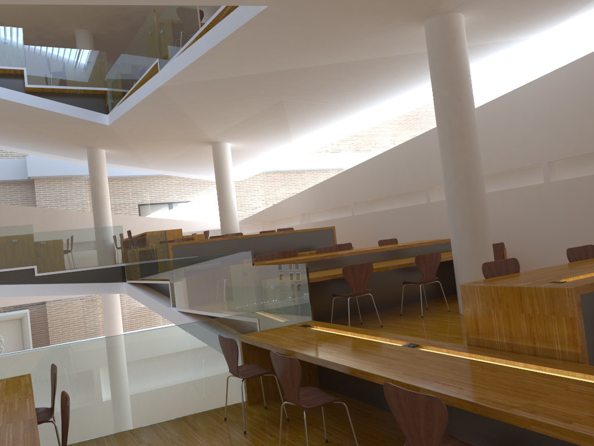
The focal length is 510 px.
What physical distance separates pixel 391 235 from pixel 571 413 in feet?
24.9

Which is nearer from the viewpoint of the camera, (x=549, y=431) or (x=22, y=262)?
(x=549, y=431)

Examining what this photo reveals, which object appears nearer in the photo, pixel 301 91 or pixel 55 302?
pixel 301 91

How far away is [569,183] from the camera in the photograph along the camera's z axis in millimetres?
6397

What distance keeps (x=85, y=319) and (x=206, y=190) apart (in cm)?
515

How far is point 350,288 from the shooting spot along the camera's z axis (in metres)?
6.39

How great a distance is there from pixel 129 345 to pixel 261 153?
9.17 m

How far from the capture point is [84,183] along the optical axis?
14526mm

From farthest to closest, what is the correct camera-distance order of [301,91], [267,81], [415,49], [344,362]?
[301,91]
[267,81]
[415,49]
[344,362]

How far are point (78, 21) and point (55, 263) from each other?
6.26m

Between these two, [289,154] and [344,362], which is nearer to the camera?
[344,362]

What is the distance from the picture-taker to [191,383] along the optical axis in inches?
173

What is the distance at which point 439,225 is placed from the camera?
8.40 metres

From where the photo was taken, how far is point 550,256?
22.0 feet

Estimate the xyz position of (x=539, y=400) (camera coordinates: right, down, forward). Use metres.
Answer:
(1.00, 0.73, 2.12)

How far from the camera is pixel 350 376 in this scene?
14.2ft

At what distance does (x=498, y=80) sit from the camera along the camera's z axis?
7.33m

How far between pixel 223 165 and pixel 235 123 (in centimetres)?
176

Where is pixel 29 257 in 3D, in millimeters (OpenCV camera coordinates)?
(-4956, 640, 9544)

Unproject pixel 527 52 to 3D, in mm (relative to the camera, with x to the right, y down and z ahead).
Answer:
(3090, -2281, 6893)

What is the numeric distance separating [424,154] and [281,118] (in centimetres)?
285

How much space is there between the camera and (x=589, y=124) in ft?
20.1

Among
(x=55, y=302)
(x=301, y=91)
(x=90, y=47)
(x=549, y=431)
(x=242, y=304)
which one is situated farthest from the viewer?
(x=55, y=302)
